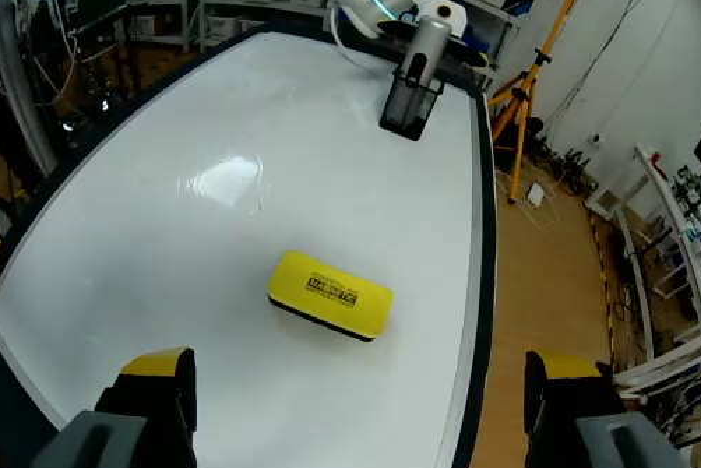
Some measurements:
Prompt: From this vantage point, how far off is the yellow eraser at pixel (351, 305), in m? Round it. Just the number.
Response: 0.26

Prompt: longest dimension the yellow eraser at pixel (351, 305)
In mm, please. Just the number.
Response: 109

